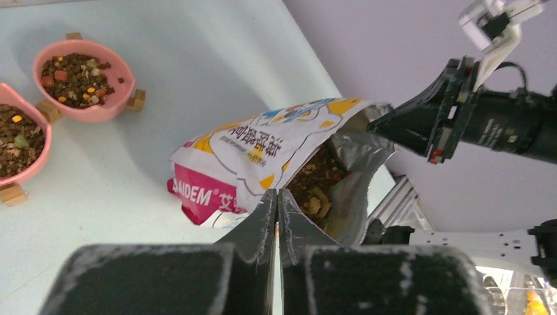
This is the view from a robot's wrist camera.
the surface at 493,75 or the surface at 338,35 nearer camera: The surface at 493,75
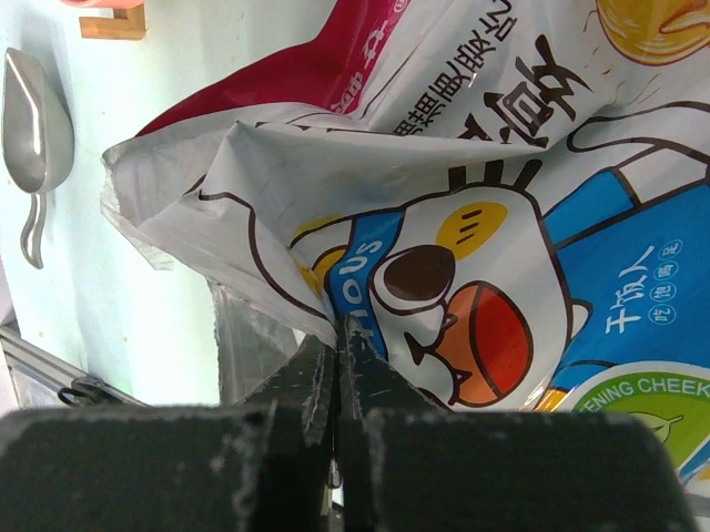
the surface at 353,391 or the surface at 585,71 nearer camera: The surface at 353,391
